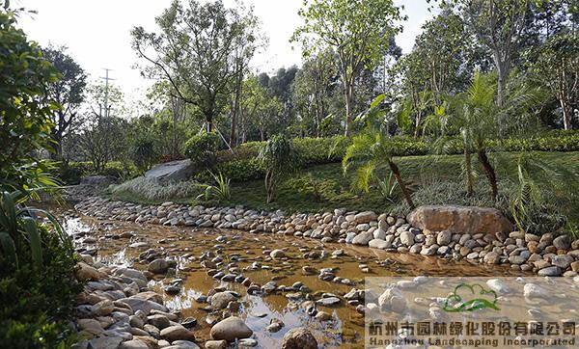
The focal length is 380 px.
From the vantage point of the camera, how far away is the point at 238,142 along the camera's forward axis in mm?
29859

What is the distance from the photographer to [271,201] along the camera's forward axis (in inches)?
400

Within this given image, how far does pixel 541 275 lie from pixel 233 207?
23.4 feet

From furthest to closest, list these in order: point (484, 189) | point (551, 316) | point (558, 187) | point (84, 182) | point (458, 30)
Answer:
point (84, 182) → point (458, 30) → point (484, 189) → point (558, 187) → point (551, 316)

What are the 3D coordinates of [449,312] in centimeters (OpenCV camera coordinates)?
(157, 136, 375)

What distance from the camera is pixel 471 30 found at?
15203 mm

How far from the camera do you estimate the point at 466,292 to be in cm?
454

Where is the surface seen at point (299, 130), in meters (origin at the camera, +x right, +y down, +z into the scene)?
(0.74, -3.21, 27.86)

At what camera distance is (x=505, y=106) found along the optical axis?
6.66 meters

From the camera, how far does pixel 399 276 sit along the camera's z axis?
207 inches

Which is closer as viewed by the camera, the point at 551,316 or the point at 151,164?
the point at 551,316

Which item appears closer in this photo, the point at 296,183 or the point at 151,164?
the point at 296,183

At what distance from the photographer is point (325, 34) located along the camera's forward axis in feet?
43.7

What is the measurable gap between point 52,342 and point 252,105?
25388mm

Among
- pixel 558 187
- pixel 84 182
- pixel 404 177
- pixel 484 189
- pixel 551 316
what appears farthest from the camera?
pixel 84 182

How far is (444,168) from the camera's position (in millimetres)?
8984

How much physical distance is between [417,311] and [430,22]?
1710 centimetres

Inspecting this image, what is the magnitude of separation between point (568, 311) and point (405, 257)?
2.65 m

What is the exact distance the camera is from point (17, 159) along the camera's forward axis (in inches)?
108

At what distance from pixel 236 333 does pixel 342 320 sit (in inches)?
41.2

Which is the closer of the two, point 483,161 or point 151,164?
point 483,161

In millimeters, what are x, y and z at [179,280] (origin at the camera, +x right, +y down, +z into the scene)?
(-1458, 1407, 5078)

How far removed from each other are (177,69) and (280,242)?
1142 cm
